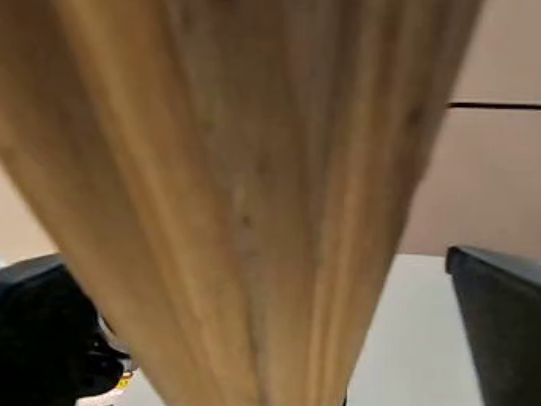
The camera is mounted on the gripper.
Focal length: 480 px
the depth at the spot at pixel (156,93)?
56 mm
The spot at pixel (292,372) — depth?
86 mm
Based on this photo, what's the distance between the spot at pixel (218,349) and the spot at pixel (46,269)?
31 mm
What's the depth of the spot at pixel (317,332) in this frame?
81 mm
If I'm looking through this camera, how far away is the spot at pixel (5,278)?
77 mm
What distance separates the spot at pixel (46,269) from the camera?
81 mm
Estimate depth: the spot at pixel (218,349).
79 mm
